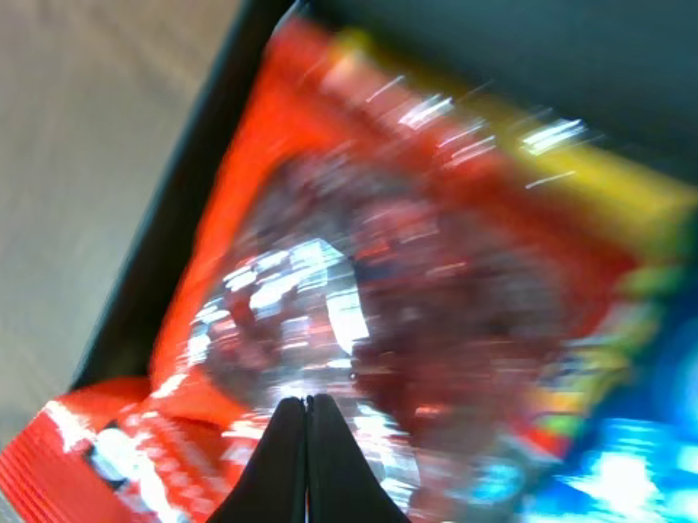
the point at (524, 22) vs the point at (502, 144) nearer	the point at (502, 144)
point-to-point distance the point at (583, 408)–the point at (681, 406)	0.025 m
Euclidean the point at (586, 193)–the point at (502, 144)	0.025 m
